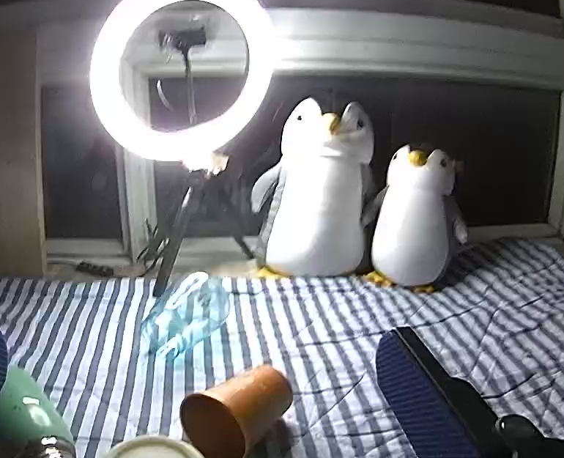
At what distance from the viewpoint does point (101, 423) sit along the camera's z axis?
36.8 cm

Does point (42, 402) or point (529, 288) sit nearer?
point (42, 402)

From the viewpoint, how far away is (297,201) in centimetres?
66.4

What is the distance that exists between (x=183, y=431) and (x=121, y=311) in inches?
9.19

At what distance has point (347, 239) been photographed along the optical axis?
2.199ft

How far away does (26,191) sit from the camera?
1.927 feet

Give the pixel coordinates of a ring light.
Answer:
(181, 61)

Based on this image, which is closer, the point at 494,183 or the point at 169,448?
the point at 169,448

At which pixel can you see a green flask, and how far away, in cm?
[27,431], 27.2 cm

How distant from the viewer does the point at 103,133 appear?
68.9cm

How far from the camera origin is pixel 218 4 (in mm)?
507

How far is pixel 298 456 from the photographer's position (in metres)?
0.352

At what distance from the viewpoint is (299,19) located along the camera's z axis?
0.626 m

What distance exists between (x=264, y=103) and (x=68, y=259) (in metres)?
0.423

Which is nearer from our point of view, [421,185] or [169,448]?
[169,448]

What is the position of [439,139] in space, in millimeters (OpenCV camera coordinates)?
(294, -156, 785)

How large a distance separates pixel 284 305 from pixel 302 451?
9.80 inches

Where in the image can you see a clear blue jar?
[188, 324]

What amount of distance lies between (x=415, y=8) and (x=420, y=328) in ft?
1.682

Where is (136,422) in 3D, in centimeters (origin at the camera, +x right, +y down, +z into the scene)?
(-12.6, 18.1, 37.5)
